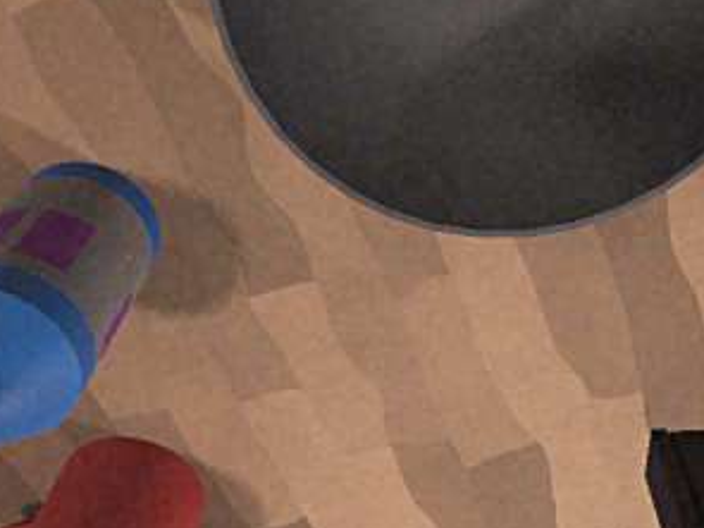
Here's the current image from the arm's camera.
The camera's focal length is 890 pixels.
Depth estimate for the spot at (x=211, y=280), please. Answer in millimetres. -> 413 millimetres
Report the depth value at the bottle near (x=15, y=323). Answer in millimetres. -> 297 millimetres
Is the spot at (x=371, y=502) or is the spot at (x=535, y=252) the farther one from the camera? -> The spot at (x=371, y=502)
does the camera sit more than 400 millimetres from the spot at (x=5, y=295) -> No
Checking: how far is the spot at (x=211, y=280) from the bottle near (x=15, y=323) (millimetres)? -> 125 millimetres
